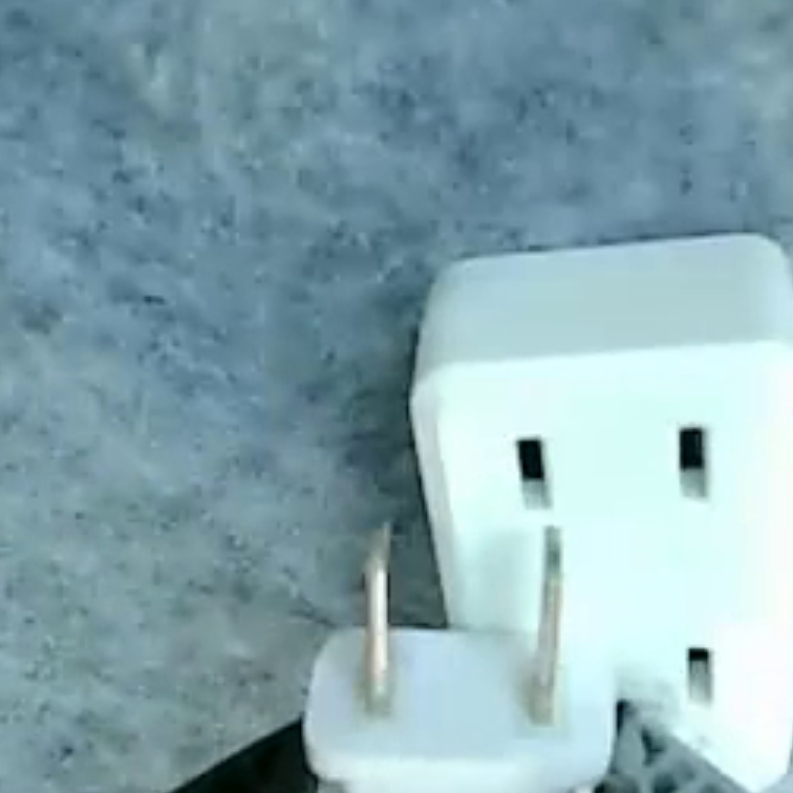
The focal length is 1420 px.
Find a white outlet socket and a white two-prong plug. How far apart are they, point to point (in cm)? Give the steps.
White outlet socket: at (615, 464), depth ≈ 11.4 cm
White two-prong plug: at (435, 778), depth ≈ 12.1 cm
Difference in the image plane ≈ 3.0 cm
Depth difference = 12.1 − 11.4 = 0.7 cm
Total distance = √(difference in the image plane² + depth difference²) = √(3.0² + 0.7²) = 3.1 cm
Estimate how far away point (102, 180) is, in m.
0.120
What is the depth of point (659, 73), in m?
0.110
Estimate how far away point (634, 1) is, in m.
0.107
